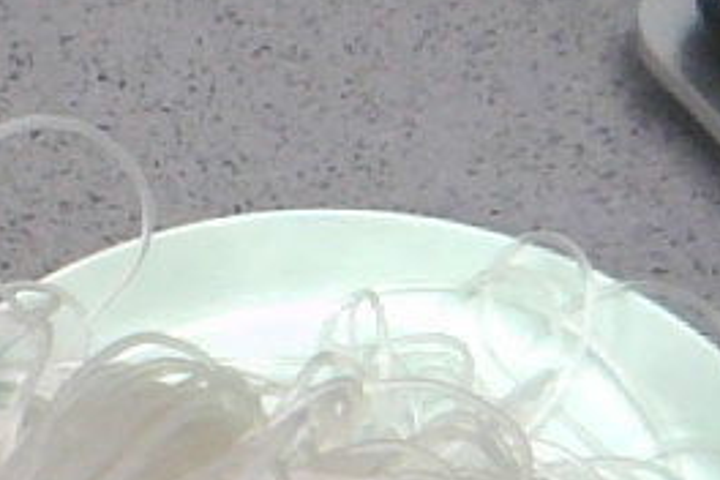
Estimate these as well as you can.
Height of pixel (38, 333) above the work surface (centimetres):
1.5
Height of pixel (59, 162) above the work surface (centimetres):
0.0
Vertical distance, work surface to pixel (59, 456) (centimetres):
5.7
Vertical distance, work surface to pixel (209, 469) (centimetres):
5.6
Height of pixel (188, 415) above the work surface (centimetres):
5.6
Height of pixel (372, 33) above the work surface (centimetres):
0.0
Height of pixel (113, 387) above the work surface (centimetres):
5.7
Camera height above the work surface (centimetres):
21.7
